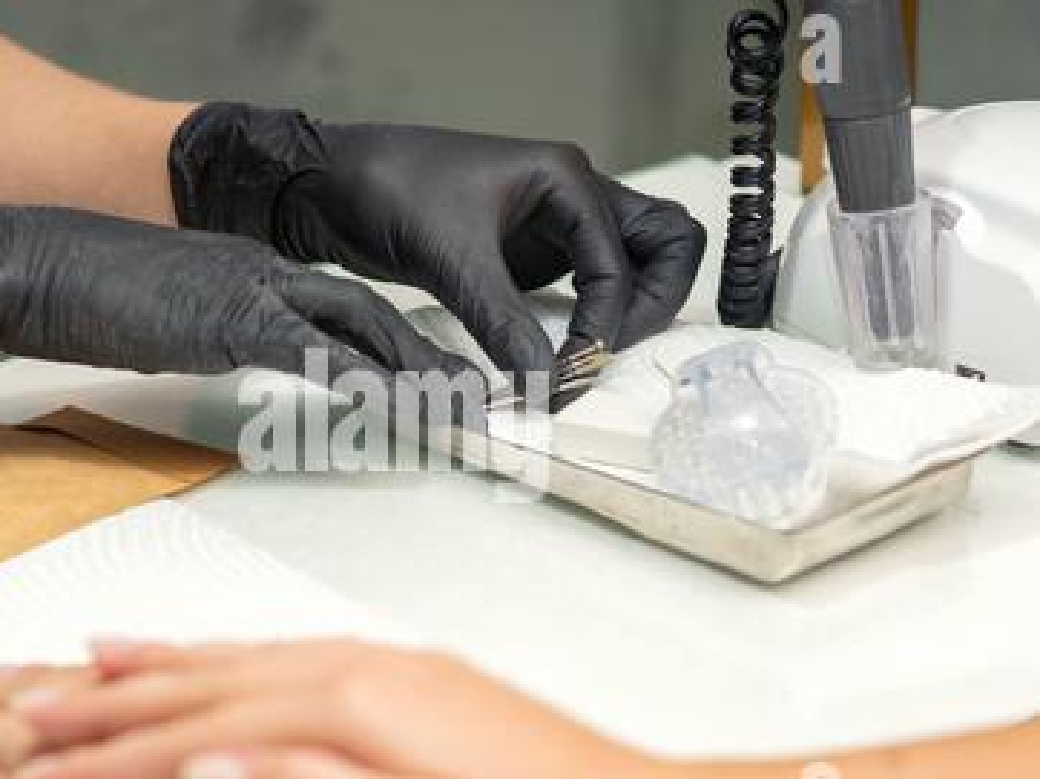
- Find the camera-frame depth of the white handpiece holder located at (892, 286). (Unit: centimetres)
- 88.1 cm.
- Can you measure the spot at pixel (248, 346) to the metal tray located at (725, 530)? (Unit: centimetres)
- 16.8 cm.
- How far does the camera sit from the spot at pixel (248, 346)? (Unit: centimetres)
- 85.5 cm.
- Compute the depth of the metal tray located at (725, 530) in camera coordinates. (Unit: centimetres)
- 78.2 cm.
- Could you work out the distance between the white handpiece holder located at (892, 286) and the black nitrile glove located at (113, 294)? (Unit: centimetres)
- 25.0 cm.
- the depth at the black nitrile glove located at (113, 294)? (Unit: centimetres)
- 86.1 cm.
